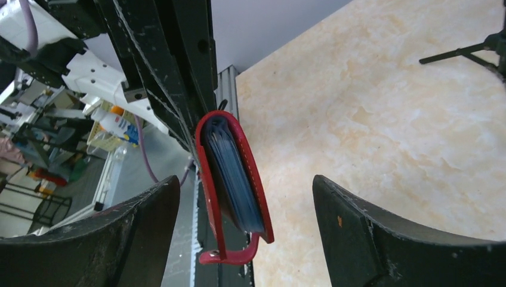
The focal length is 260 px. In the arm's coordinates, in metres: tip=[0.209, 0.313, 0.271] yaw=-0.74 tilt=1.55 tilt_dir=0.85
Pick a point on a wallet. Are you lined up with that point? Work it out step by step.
Wallet: pixel (229, 171)
Where the gripper would land if lowered straight down: (246, 180)
Error right in the image ≈ 0.002 m
Error up in the image ≈ -0.005 m (measured parallel to the ground, though from here the point appears above the landing spot)
Image right, in the arm's axes = (cos(yaw), sin(yaw)) = (cos(-0.74), sin(-0.74)) = (0.738, -0.674)
Image up, in the arm's axes = (-sin(yaw), cos(yaw)) = (0.674, 0.738)
Move = error right * image right + error up * image up = 0.002 * (0.738, -0.674) + (-0.005) * (0.674, 0.738) = (-0.002, -0.005) m
Target = tip + move = (0.209, 0.313) + (-0.002, -0.005) = (0.207, 0.308) m
Length of the move = sqrt((-0.002)^2 + (-0.005)^2) = 0.005 m
Lined up (within 0.02 m)? 0.005 < 0.02, so yes
